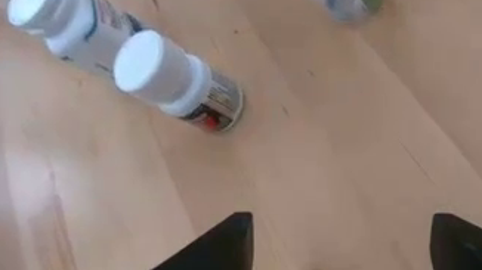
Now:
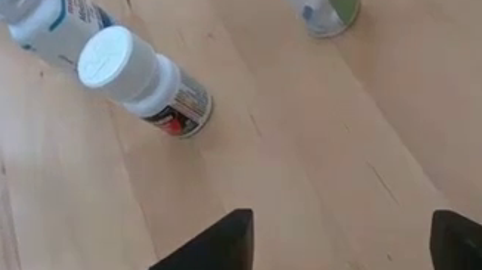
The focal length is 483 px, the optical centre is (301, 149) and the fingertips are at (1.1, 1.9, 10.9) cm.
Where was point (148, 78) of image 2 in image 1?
[181, 79]
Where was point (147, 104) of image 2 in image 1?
[181, 103]
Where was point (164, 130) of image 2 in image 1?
[200, 127]
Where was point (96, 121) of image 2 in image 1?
[135, 123]
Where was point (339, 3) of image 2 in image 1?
out of view
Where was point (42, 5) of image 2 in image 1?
[75, 17]
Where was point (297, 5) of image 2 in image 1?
out of view
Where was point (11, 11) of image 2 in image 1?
[47, 25]
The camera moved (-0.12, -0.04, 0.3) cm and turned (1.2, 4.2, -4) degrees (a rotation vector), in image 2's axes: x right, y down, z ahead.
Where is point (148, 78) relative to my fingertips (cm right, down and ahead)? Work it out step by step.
Same point in image 1: (181, 79)
Lens distortion: small
Without the rotation = (181, 79) rotated by (-1.2, -4.2, 4) degrees = (148, 78)
Disparity in x = 148 - 148 = 0 px, too small to triangulate
Depth ≈ 23.2 cm
Right of the camera = (x - centre x) × depth / focal length = (148 - 301) × 23.2 / 483 = -7.3 cm
Down from the camera = (y - centre y) × depth / focal length = (78 - 149) × 23.2 / 483 = -3.4 cm
From the fingertips = (right, down, depth) - fingertips = (-7.3, -3.4, 23.2) - (1.1, 1.9, 10.9) = (-8.4, -5.3, 12.3) cm
Between the fingers? no
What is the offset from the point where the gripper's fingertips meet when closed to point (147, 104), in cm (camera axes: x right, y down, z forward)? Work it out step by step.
Same point in image 1: (181, 103)
Lens distortion: small
Without the rotation = (181, 103) rotated by (-1.2, -4.2, 4) degrees = (146, 103)
Disparity in x = 146 - 147 = -1 px, too small to triangulate
Depth ≈ 24.1 cm
Right of the camera = (x - centre x) × depth / focal length = (147 - 301) × 24.1 / 483 = -7.7 cm
Down from the camera = (y - centre y) × depth / focal length = (104 - 149) × 24.1 / 483 = -2.2 cm
From the fingertips = (right, down, depth) - fingertips = (-7.7, -2.2, 24.1) - (1.1, 1.9, 10.9) = (-8.8, -4.1, 13.2) cm
Between the fingers? no
